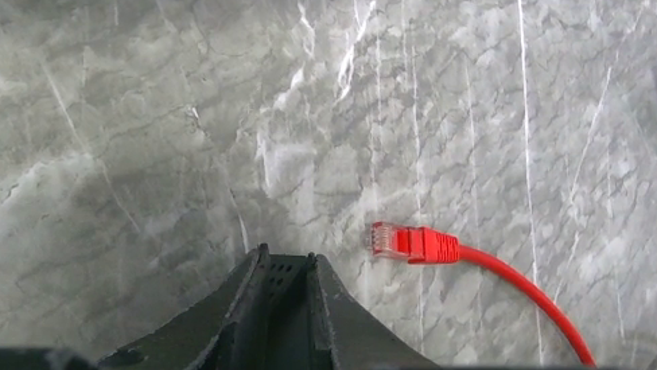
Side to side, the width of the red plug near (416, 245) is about 1.4 centimetres.
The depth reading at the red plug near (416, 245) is 20.1 centimetres.
